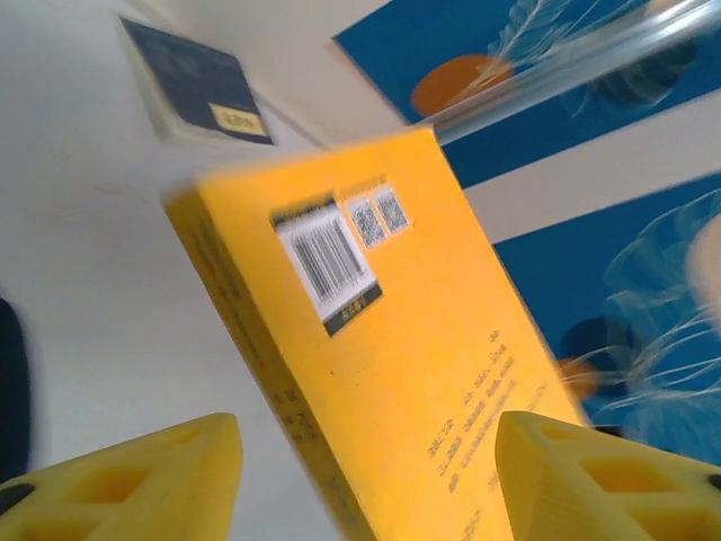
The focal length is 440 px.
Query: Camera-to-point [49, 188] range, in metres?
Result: 0.326
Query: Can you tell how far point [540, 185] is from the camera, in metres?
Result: 0.702
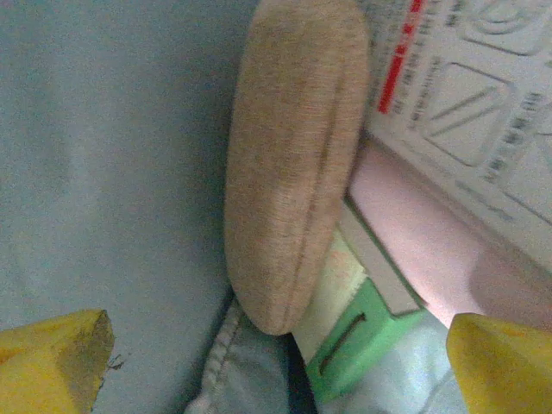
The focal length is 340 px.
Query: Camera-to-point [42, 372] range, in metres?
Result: 0.069
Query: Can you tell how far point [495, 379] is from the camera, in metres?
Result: 0.075
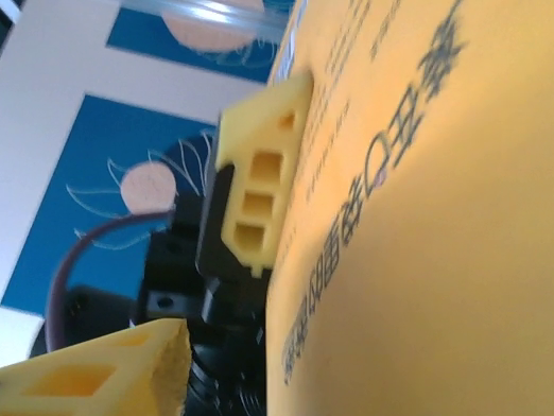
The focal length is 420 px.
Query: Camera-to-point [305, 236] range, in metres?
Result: 0.112
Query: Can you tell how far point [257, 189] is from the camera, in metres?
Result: 0.131
